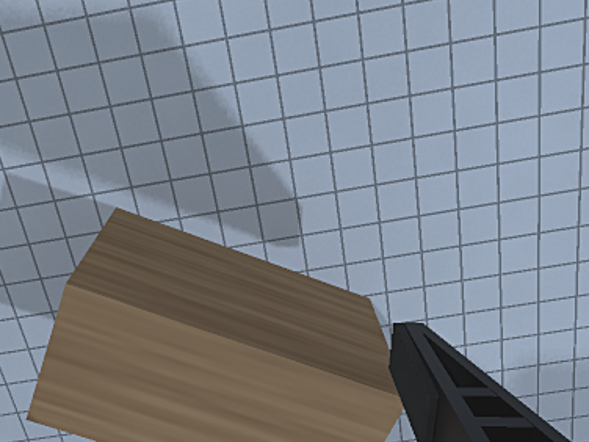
camera range to the block @ (x=218, y=364): 0.129 m
camera-to-surface at (x=328, y=248) distance: 0.176 m
nearer of the surface at (x=331, y=328) and the surface at (x=541, y=204): the surface at (x=331, y=328)
the surface at (x=165, y=79) distance from lens: 0.159 m
